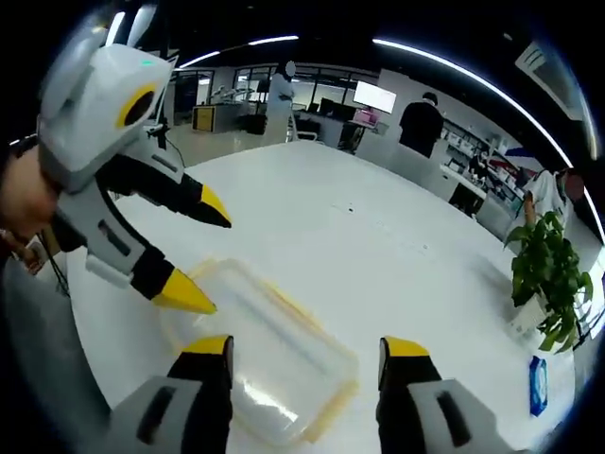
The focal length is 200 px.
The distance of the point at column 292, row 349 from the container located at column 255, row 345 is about 43 mm.
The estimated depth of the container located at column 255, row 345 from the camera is 204 mm.
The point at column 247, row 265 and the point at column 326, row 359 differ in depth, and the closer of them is the point at column 326, row 359.
